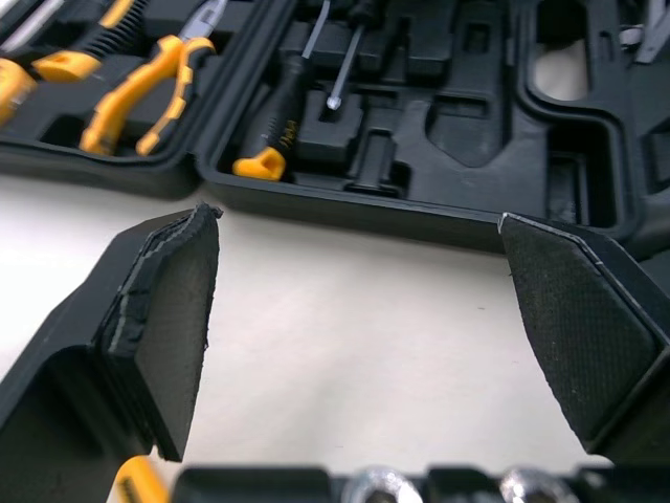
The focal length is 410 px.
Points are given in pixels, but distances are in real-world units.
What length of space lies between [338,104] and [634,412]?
18.1 cm

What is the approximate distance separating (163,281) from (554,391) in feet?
0.245

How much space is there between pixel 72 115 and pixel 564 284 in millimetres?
240

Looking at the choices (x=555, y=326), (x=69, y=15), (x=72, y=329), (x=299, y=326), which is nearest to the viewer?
(x=72, y=329)

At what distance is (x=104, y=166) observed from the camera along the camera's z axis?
0.659 feet

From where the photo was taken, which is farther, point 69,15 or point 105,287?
point 69,15

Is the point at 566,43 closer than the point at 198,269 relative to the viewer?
No

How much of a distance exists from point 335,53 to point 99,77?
0.430ft

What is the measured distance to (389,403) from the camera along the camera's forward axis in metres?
0.152

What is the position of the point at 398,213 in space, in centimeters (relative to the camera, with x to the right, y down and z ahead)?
(2.5, -1.5, 16.5)

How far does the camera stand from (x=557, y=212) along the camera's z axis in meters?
0.175

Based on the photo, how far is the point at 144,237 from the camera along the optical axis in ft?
0.226

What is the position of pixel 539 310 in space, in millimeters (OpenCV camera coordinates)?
(42, 12, 84)

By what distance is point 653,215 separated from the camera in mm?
157

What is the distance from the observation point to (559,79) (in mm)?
215

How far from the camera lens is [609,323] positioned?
0.062 m

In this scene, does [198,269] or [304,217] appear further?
[304,217]

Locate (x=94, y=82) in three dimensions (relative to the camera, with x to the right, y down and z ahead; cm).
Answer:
(-13.3, -9.3, 22.3)

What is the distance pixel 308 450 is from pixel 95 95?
0.677ft

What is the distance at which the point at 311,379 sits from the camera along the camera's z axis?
161 mm

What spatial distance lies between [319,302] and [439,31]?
0.162 metres

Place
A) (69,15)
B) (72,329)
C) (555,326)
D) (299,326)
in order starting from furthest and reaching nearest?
(69,15) > (299,326) > (555,326) > (72,329)

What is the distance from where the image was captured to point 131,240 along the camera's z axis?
0.068 meters
